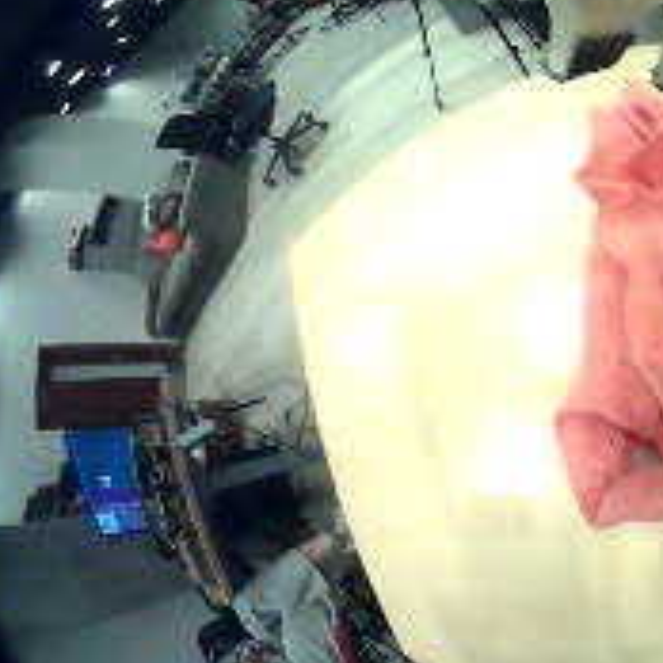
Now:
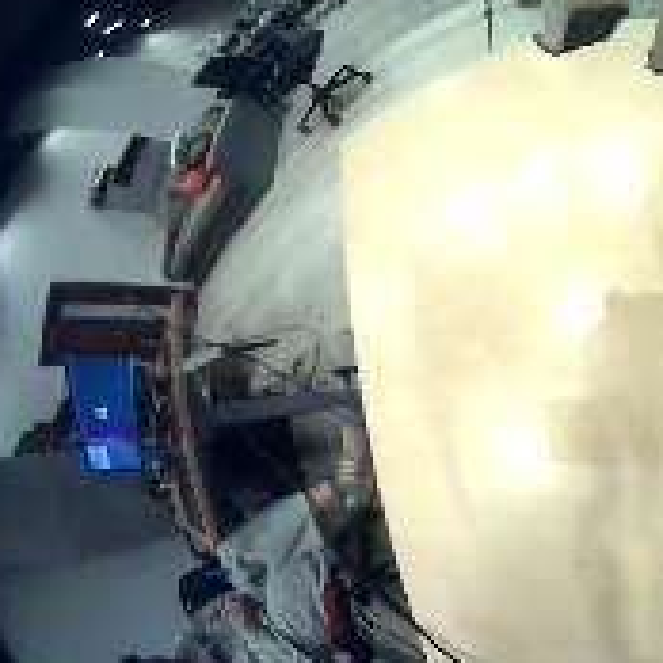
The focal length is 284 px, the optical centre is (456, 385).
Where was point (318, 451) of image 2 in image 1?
[316, 501]
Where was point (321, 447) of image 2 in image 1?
[319, 497]
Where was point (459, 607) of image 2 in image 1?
[435, 642]
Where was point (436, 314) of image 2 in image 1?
[377, 422]
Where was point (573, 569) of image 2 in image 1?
[510, 612]
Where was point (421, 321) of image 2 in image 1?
[367, 427]
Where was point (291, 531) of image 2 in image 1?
[299, 579]
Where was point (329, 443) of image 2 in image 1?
[325, 493]
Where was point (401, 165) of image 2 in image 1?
[336, 283]
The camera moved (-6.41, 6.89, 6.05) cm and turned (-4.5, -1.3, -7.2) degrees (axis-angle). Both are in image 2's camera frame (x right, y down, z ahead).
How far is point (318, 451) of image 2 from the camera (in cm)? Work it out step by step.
In image 1: (316, 501)
Lens distortion: too large to triangulate
Depth ≈ 149.0 cm
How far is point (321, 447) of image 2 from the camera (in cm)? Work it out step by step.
In image 1: (319, 497)
Lens distortion: too large to triangulate
Depth ≈ 146.8 cm
